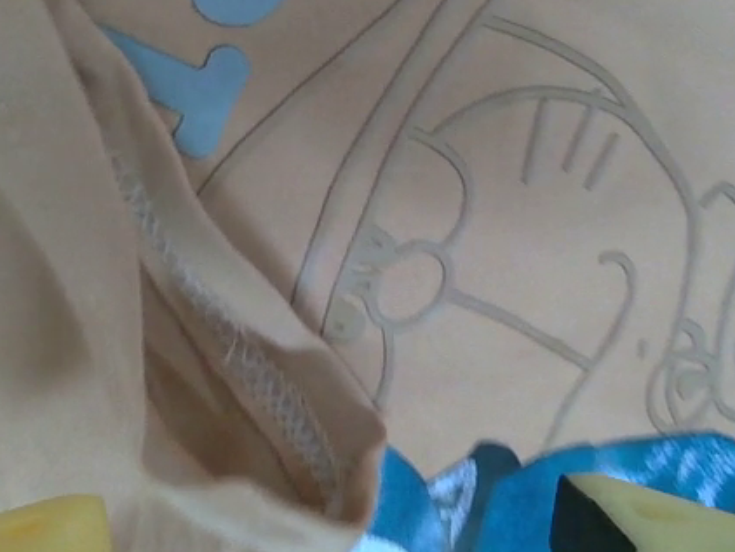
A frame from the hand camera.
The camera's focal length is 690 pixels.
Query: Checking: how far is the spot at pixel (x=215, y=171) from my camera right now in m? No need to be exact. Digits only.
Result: 0.11
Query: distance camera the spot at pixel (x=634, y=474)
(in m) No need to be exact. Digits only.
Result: 0.16
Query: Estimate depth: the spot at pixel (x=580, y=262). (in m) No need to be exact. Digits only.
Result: 0.14
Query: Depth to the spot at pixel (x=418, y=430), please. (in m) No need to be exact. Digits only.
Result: 0.14
